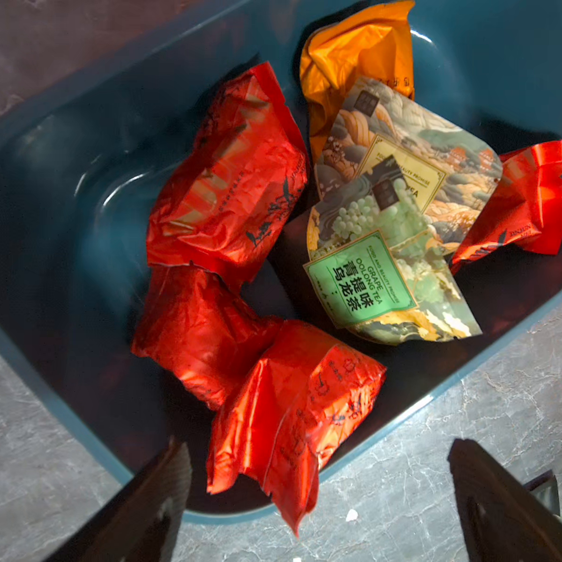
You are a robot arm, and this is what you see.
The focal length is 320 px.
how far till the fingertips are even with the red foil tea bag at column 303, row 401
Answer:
23 millimeters in the pointing direction.
